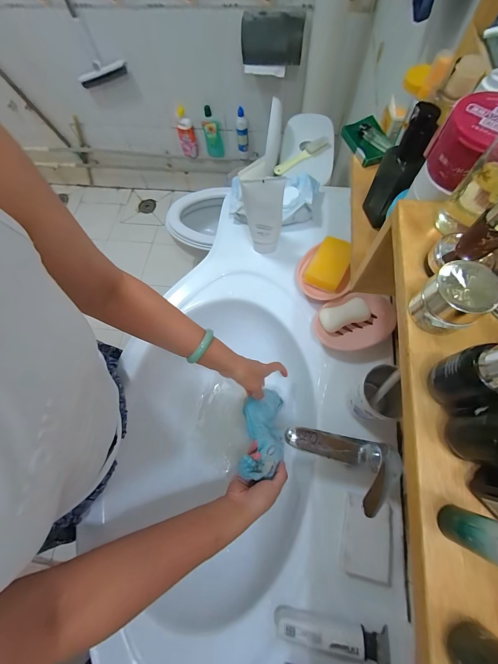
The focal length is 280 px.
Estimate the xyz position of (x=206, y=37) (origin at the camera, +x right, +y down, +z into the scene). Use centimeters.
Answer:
(-16.1, -112.0, 105.2)

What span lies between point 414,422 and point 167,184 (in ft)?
6.471

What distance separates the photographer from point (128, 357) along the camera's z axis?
562 mm

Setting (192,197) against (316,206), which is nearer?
(316,206)

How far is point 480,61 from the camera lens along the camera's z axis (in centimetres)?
28.9

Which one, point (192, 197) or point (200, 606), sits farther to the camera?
point (192, 197)

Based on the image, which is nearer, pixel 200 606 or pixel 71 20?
pixel 200 606

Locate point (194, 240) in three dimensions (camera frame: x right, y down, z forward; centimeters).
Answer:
(-24.0, -40.0, 120.7)

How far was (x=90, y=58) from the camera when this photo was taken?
3.923 ft

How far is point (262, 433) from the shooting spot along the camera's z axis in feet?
1.687

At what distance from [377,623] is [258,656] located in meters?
0.173

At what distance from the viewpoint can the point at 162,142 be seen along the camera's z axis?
4.954 ft

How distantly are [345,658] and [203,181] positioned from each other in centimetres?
194.5

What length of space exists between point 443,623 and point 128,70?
1.846 metres

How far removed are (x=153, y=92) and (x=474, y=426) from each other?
1.750 meters

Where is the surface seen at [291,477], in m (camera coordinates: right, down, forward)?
(0.081, 0.277, 0.526)

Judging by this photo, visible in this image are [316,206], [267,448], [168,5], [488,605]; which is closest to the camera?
[488,605]

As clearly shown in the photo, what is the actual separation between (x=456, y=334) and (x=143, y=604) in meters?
0.418

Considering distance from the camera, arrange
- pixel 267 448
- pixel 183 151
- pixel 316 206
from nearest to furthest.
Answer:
pixel 267 448 → pixel 316 206 → pixel 183 151

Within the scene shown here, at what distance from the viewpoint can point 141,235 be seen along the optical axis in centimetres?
171.9

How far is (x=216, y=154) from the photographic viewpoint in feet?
4.984

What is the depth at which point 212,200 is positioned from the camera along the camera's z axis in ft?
4.250

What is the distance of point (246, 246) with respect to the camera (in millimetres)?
642
